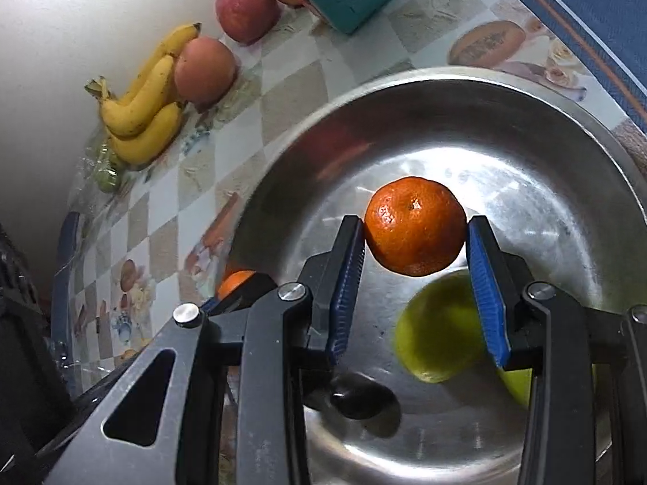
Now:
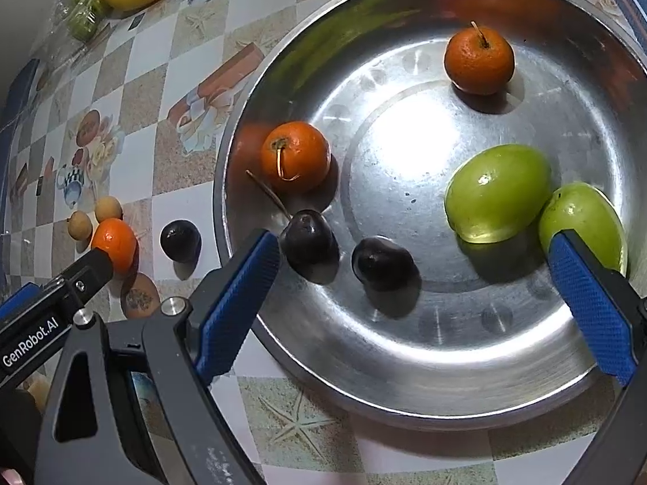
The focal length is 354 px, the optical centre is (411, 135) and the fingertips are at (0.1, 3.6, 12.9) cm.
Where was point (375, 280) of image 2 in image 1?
[352, 412]
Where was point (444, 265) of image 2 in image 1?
[420, 390]
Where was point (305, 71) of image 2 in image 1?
[272, 220]
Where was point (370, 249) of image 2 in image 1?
[341, 386]
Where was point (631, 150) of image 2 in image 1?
[602, 234]
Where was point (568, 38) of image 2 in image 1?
[512, 125]
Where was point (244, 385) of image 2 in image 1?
out of view
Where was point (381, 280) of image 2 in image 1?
[357, 411]
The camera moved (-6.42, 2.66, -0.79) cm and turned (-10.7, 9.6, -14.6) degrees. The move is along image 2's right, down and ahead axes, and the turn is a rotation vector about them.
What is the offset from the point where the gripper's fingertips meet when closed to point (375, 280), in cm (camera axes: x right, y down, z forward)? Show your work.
Same point in image 1: (352, 412)
Lens distortion: too large to triangulate
Depth by eye ~ 14.4 cm
Right of the camera ~ -1.5 cm
Down from the camera ~ 6.3 cm
From the fingertips = (right, down, depth) - fingertips = (-1.5, 6.3, 14.4) - (0.1, 3.6, 12.9) = (-1.6, 2.7, 1.5) cm
Between the fingers? no
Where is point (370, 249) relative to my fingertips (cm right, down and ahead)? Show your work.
Same point in image 1: (341, 386)
Lens distortion: too large to triangulate
Depth by eye ~ 14.7 cm
Right of the camera ~ -1.8 cm
Down from the camera ~ 4.9 cm
From the fingertips = (right, down, depth) - fingertips = (-1.8, 4.9, 14.7) - (0.1, 3.6, 12.9) = (-1.9, 1.3, 1.8) cm
Between the fingers? maybe
